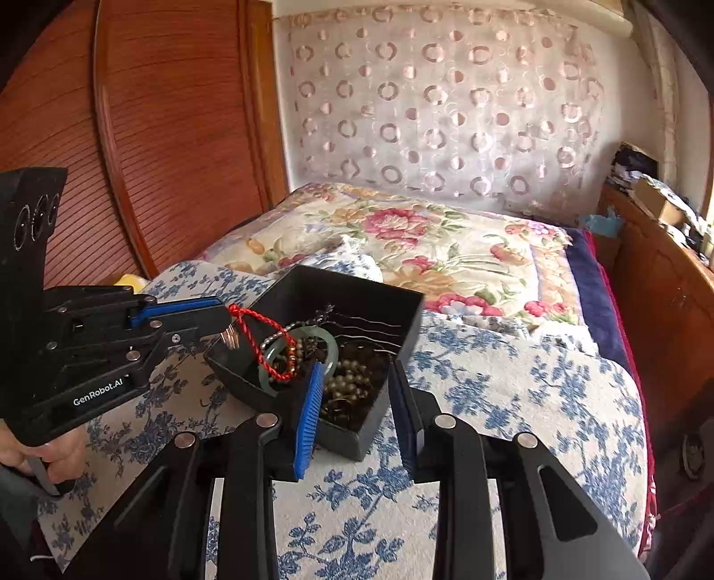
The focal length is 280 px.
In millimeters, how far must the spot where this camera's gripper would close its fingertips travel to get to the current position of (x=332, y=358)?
75

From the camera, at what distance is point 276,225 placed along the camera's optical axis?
101.1 cm

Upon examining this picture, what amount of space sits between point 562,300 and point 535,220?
4.025 feet

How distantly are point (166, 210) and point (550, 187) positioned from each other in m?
2.149

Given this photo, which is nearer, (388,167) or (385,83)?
(385,83)

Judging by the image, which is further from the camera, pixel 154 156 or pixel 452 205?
pixel 452 205

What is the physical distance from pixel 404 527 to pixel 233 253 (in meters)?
0.865

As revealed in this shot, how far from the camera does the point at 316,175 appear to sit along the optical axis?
2.095m

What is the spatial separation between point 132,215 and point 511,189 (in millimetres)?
2100

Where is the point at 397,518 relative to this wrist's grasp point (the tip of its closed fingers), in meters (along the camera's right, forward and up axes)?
(0.026, 0.006, -0.104)

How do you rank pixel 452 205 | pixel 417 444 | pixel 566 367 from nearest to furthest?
pixel 417 444 < pixel 566 367 < pixel 452 205

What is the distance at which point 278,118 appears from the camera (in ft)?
5.897

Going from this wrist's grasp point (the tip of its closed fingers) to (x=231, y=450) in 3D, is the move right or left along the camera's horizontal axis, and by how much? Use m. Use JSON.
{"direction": "left", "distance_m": 0.035}

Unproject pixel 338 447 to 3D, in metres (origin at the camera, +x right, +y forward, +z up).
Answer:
(-0.011, 0.158, -0.094)

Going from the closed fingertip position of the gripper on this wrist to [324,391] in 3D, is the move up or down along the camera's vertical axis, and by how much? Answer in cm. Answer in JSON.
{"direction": "down", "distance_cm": 3.2}

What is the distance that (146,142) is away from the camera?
59.4 cm

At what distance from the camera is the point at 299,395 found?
9.4 centimetres

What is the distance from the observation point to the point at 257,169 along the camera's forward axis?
3.792 feet

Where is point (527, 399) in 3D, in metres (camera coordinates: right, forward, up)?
(0.146, 0.189, -0.084)

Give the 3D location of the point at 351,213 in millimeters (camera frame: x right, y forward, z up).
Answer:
(-17, 1174, 386)

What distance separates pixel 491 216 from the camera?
43.10 inches

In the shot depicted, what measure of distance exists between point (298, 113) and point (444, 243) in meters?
1.705

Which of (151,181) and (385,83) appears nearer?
(151,181)

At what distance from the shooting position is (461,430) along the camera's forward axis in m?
0.073

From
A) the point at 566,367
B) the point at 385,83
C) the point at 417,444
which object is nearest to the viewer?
the point at 417,444

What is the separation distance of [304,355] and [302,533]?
14.3cm

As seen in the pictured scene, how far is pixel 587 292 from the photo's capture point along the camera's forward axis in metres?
0.688
